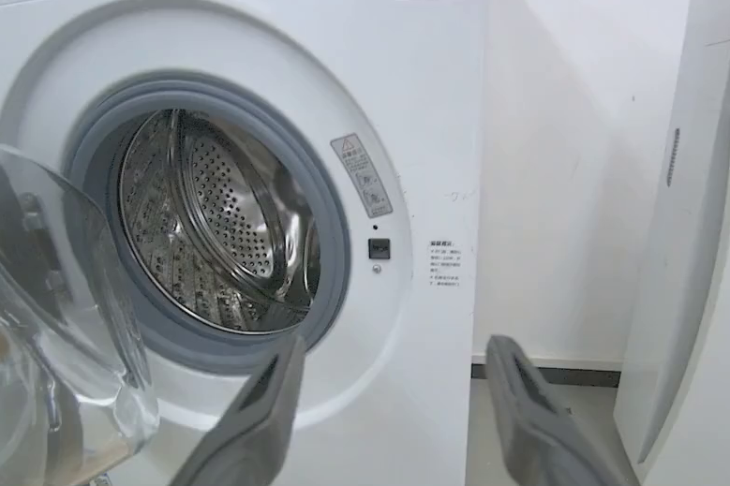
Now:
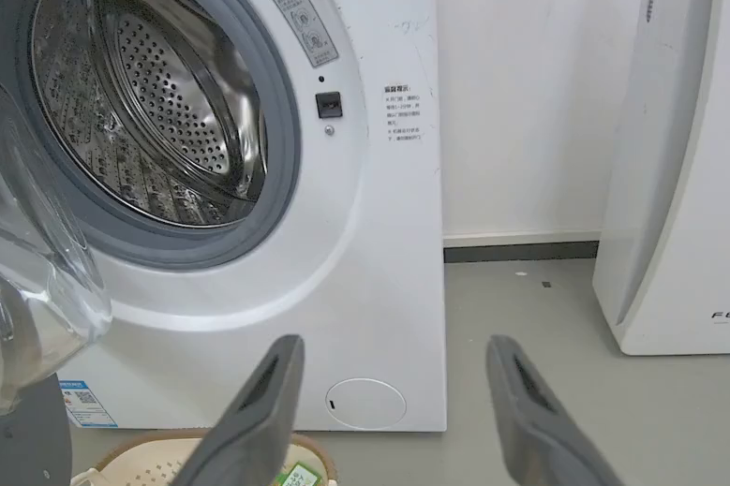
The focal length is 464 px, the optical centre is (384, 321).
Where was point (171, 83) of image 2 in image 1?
[232, 196]
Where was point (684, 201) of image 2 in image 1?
[705, 352]
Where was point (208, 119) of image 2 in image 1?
[260, 229]
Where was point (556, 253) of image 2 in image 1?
[577, 379]
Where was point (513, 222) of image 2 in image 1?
[536, 345]
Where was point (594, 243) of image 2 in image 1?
[616, 373]
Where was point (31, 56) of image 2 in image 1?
[121, 175]
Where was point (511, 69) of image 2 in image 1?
[540, 210]
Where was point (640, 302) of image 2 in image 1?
[662, 443]
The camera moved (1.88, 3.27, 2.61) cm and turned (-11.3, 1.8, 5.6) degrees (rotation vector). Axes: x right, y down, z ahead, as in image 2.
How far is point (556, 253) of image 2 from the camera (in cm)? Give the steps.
Same point in image 1: (577, 379)
Lens distortion: small
Without the rotation = (577, 379) rotated by (11.3, -1.8, -5.6) degrees = (560, 269)
Parallax in y = 269 - 253 = 16 px
Pixels from centre = 269 - 321 = -52 px
Depth = (focal length * move down - pixels from centre * move ahead) / parallax = (464 * 3.27 - (-52) * 2.61) / 16 = (1517.28 - (-135.72)) / 16 = 1653 / 16 = 103.3 cm
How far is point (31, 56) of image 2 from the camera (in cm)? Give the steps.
Same point in image 1: (121, 175)
Lens distortion: too large to triangulate
Estimated depth ~ 47.8 cm
